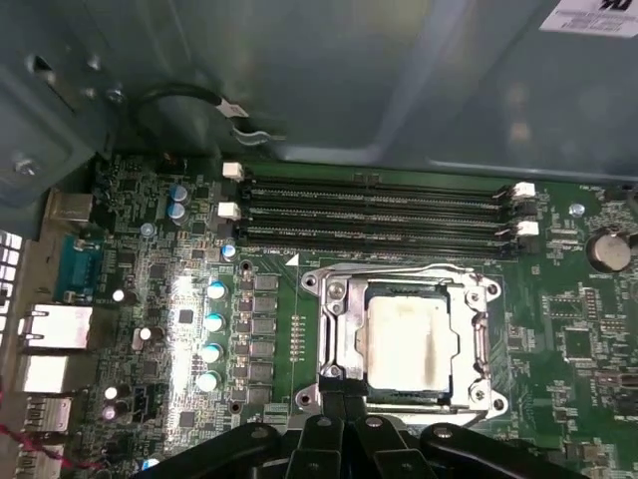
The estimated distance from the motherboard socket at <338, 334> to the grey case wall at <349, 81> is 11 cm.
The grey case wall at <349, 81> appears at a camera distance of 15 cm.
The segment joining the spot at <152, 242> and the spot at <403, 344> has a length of 13 cm.
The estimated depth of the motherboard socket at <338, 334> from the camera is 19 cm.
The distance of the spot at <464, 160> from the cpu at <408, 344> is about 10 cm.
